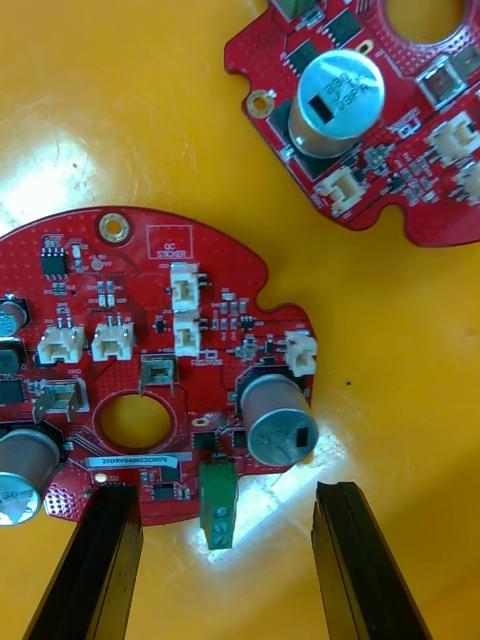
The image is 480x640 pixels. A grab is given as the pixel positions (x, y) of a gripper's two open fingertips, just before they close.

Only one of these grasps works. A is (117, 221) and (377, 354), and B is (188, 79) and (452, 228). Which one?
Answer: B

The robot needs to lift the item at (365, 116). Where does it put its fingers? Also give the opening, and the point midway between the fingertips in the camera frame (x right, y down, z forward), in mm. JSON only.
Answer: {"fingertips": [[234, 147], [411, 152]], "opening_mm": 38, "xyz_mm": [20, -34, 84]}

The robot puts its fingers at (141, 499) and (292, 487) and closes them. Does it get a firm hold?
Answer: Yes

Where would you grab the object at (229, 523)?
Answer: [[159, 495], [274, 491]]

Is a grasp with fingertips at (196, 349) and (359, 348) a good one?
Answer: No

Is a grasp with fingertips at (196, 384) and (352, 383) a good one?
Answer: Yes

